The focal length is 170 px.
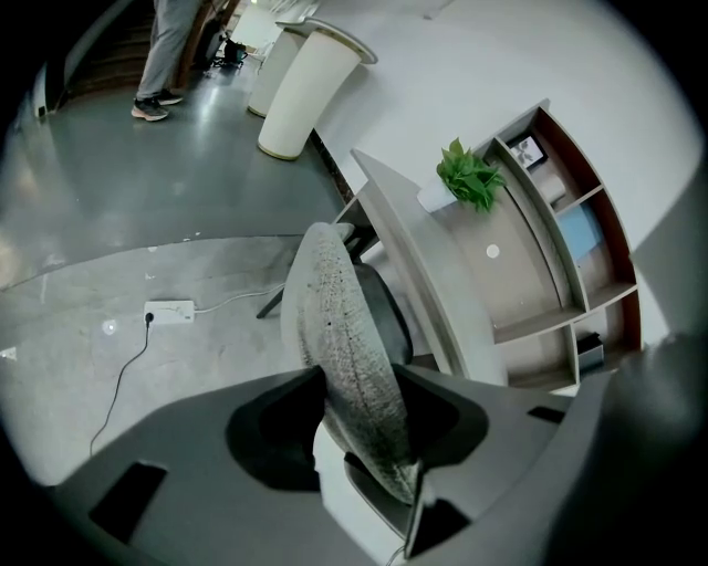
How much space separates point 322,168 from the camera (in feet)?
3.321

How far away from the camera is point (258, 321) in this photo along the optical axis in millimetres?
676

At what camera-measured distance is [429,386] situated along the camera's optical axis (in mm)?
60

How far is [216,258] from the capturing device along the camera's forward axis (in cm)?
53.0

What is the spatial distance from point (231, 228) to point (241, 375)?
0.574 metres

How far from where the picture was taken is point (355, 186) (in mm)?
917

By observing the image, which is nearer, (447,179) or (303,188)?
(447,179)

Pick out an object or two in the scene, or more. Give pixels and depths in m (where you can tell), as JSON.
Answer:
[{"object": "backrest", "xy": [339, 322], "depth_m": 0.091}, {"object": "standing person", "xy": [166, 55]}, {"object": "white cylindrical stand", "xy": [310, 88]}, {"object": "potted plant", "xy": [470, 178], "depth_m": 0.357}]

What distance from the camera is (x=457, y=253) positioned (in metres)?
0.509

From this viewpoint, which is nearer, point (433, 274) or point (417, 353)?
point (433, 274)

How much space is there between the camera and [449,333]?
0.891 feet

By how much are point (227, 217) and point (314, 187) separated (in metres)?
0.537

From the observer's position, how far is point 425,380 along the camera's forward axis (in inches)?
2.58

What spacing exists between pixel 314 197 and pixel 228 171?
0.453 meters

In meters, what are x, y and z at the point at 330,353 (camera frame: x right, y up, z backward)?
(-0.013, -0.038, -0.087)

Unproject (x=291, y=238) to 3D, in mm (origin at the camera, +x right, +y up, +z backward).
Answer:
(-263, 191, -664)

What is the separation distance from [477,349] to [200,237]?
856 millimetres

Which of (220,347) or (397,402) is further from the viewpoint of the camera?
(220,347)
